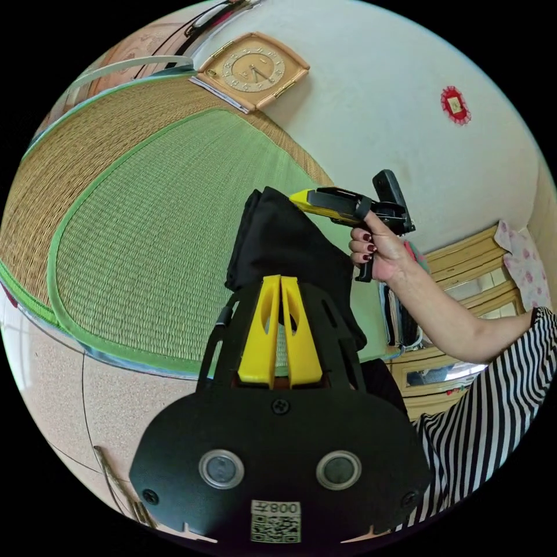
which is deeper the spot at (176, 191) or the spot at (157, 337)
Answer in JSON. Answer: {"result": "spot at (176, 191)"}
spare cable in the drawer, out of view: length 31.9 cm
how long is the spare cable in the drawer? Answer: 31.9 cm
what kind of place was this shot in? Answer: A room in a home
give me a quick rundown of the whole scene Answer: A fisheye view shows a black gripper with yellow fingers over a bed-like surface covered with woven mats, with some black fabric by the gripper. A person in a striped sleeve with dark nail polish holds a second black and yellow gripper. A clock sits at the back near a pale wall, which has a small red-edged decoration on it.
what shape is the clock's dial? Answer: The clock's dial is round.
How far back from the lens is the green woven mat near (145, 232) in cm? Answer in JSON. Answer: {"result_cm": 17.7}
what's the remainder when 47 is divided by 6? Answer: The remainder is 5, since 6 times 7 is 42.
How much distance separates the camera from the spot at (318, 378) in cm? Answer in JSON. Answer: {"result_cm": 6.2}
